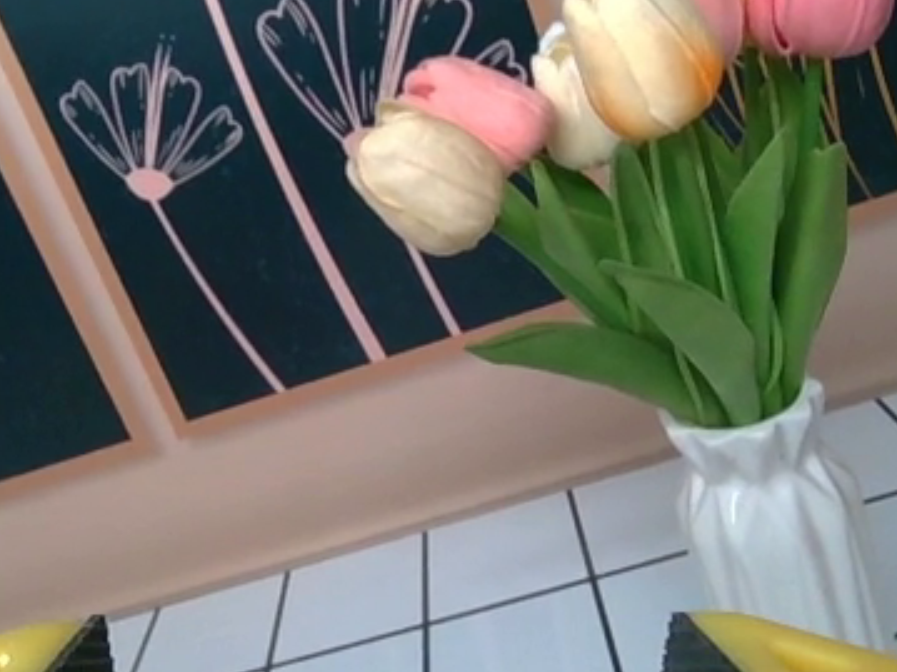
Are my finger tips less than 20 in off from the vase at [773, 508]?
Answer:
yep
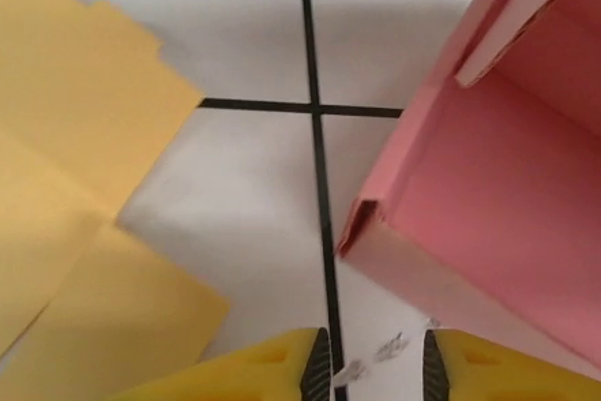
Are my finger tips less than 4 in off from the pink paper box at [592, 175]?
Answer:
nope
